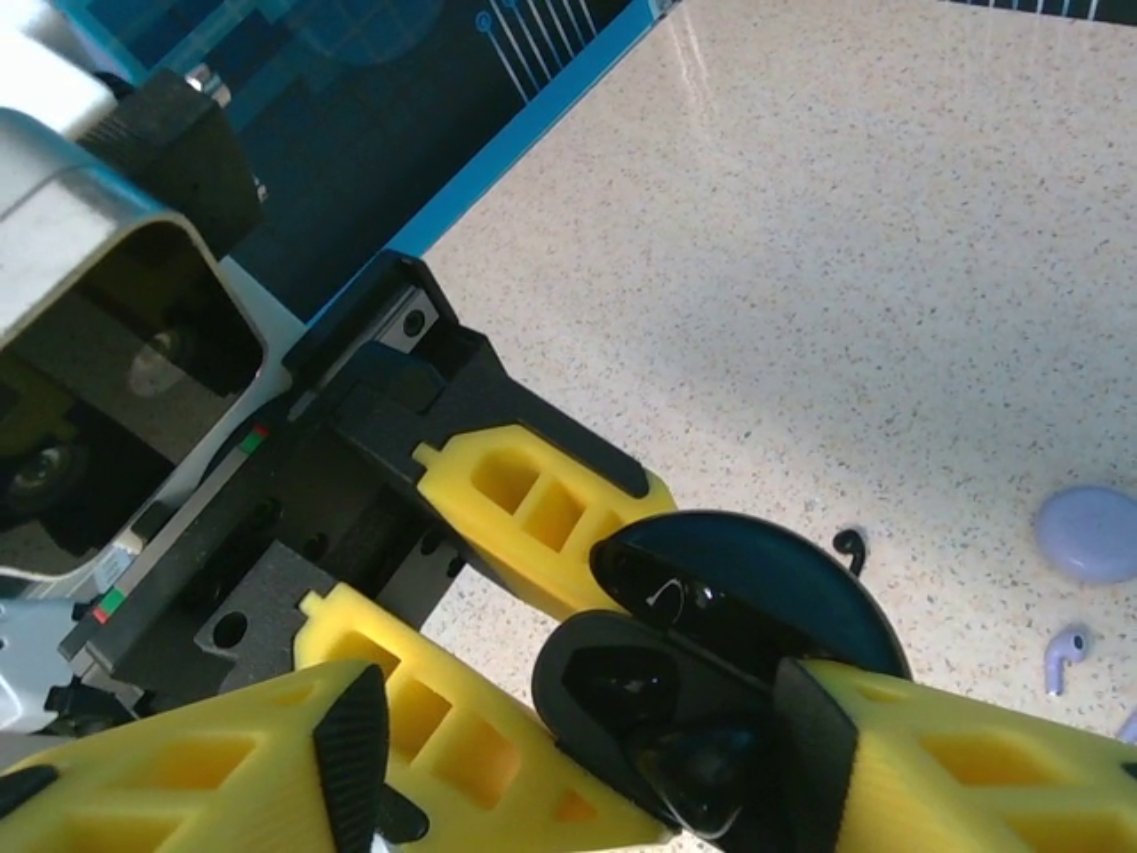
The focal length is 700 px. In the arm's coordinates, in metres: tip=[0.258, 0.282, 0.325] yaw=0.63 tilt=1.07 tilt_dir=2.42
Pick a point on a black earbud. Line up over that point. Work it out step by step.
Black earbud: at (846, 542)
Going straight down, the gripper lands at: (607, 705)
Error right in the picture ≈ 0.039 m
Error up in the picture ≈ 0.137 m
Picture right, in the arm's axes = (cos(yaw), sin(yaw)) = (cos(0.63), sin(0.63)) = (0.808, 0.589)
Picture up, in the arm's axes = (-sin(yaw), cos(yaw)) = (-0.589, 0.808)
Move = error right × picture right + error up × picture up = 0.039 × (0.808, 0.589) + 0.137 × (-0.589, 0.808) = (-0.049, 0.134) m
Target = tip + move = (0.258, 0.282) + (-0.049, 0.134) = (0.209, 0.416) m
Distance to move = √((-0.049)² + 0.134²) = 0.143 m
Lined up already (within 0.02 m)? 0.143 ≥ 0.02, so no
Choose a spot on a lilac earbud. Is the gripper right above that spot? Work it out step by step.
Lilac earbud: at (1068, 647)
Going straight down, the gripper lands at: (607, 705)
Error right in the picture ≈ 0.126 m
Error up in the picture ≈ 0.067 m
Picture right, in the arm's axes = (cos(yaw), sin(yaw)) = (cos(0.63), sin(0.63)) = (0.808, 0.589)
Picture up, in the arm's axes = (-sin(yaw), cos(yaw)) = (-0.589, 0.808)
Move = error right × picture right + error up × picture up = 0.126 × (0.808, 0.589) + 0.067 × (-0.589, 0.808) = (0.062, 0.128) m
Target = tip + move = (0.258, 0.282) + (0.062, 0.128) = (0.320, 0.410) m
Distance to move = √(0.062² + 0.128²) = 0.142 m
Lined up (within 0.02 m)? 0.142 ≥ 0.02, so no
